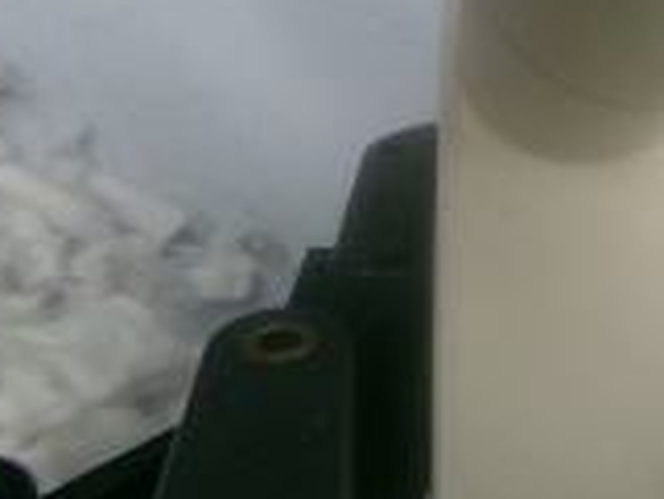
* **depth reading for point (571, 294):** 78 mm
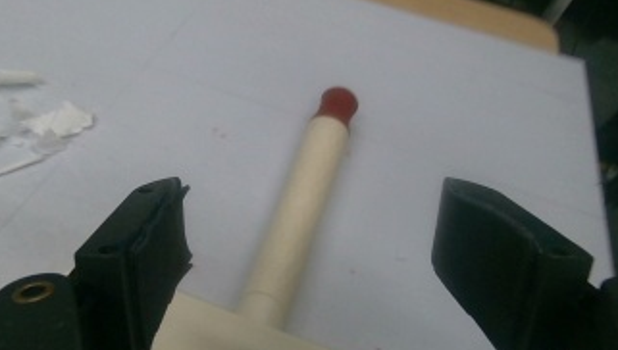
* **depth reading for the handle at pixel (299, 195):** 209 mm
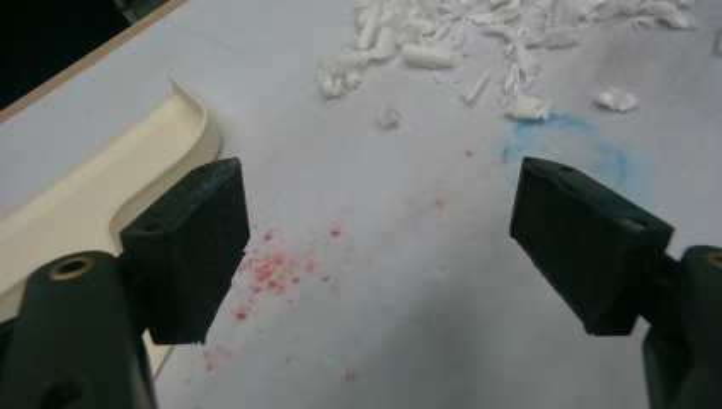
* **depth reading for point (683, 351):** 62 mm
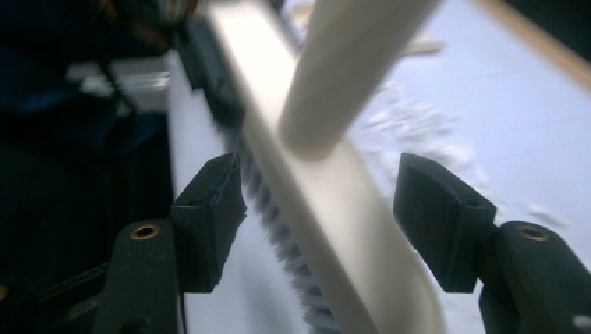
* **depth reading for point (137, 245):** 63 mm
